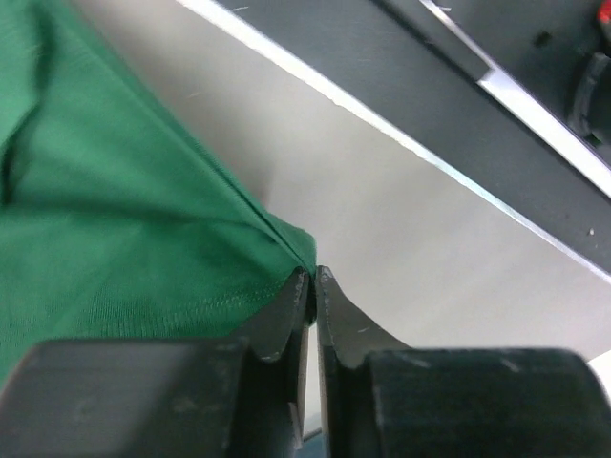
the point at [591, 46] z distance from camera (cm):
14.2
Euclidean the point at [591, 46]–the point at [578, 438] (cm):
16.7
range to the point at [182, 150] (cm):
15.5
range the point at [105, 241] to the point at [432, 23] (cm):
16.9
closest between the point at [221, 144] and the point at [432, 23]:
point at [432, 23]
range to the point at [578, 438] (cm):
2.9
